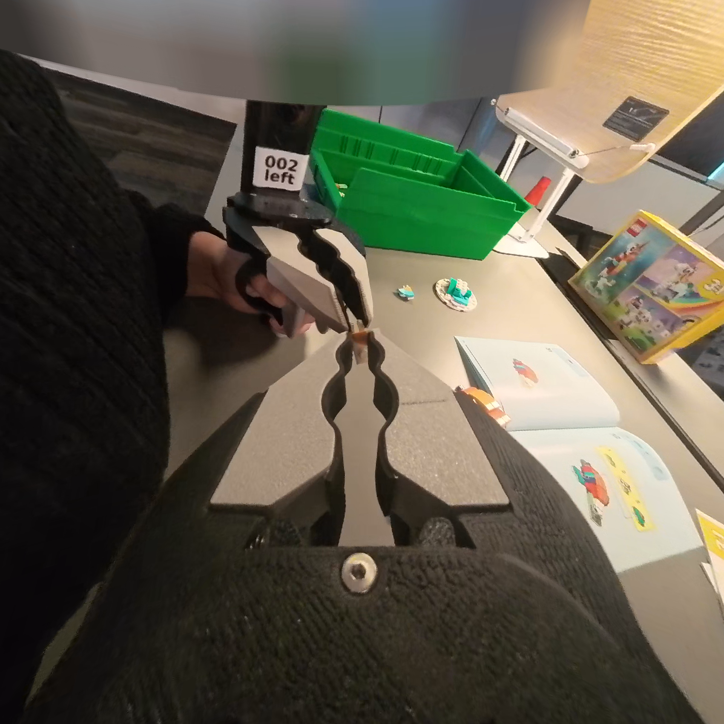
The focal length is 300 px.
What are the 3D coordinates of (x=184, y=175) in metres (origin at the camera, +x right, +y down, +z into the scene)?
(-1.059, -1.111, 1.809)

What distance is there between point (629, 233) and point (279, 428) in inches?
25.15

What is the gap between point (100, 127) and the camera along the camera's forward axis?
1.858 m

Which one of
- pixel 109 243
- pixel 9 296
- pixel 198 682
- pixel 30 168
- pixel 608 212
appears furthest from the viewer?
pixel 608 212

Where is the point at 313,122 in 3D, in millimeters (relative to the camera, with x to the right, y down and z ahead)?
(-33, -162, 206)

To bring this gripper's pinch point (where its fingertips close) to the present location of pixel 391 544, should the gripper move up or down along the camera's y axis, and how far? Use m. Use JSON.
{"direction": "down", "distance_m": 0.139}

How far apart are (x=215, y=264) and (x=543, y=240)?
0.706 metres

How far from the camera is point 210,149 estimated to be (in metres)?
2.098

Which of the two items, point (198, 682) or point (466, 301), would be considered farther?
point (466, 301)

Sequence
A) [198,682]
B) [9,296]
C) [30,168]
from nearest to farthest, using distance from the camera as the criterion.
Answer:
1. [198,682]
2. [9,296]
3. [30,168]

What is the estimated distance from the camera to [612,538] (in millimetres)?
255

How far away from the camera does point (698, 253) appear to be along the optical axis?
40.5 cm

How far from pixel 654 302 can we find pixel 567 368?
0.207 m

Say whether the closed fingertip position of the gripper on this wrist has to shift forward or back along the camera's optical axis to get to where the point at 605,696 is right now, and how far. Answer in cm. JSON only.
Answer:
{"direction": "back", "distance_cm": 11.5}

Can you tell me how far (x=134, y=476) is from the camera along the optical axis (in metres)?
0.125

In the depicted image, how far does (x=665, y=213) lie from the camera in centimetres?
328.7

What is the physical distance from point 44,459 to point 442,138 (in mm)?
3313

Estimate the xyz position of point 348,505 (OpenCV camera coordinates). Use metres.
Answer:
(-0.009, 0.102, 0.217)

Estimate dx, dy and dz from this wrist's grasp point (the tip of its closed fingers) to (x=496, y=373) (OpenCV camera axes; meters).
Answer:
(0.150, 0.027, 0.183)

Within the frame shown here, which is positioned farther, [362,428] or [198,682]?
[362,428]

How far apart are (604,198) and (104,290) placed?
4.288 metres

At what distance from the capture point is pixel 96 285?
0.133m

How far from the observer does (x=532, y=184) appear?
2.578 metres

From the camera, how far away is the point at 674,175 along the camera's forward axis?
3.035 m

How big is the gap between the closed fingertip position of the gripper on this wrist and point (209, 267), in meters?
0.187

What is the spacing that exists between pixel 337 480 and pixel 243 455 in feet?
0.079

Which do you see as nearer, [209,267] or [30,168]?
[30,168]
